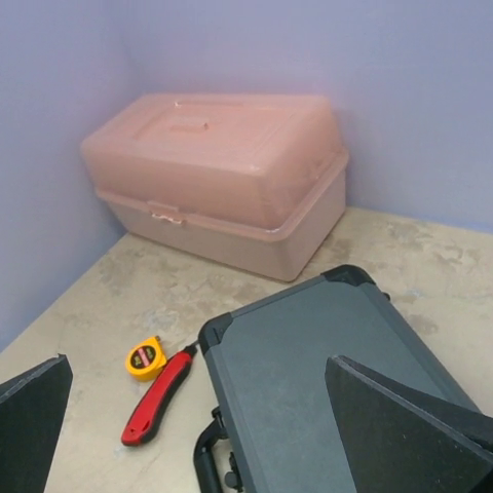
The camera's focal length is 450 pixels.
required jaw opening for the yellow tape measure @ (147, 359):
0.056 m
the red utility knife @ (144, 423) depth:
0.563 m
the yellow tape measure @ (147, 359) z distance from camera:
0.638 m
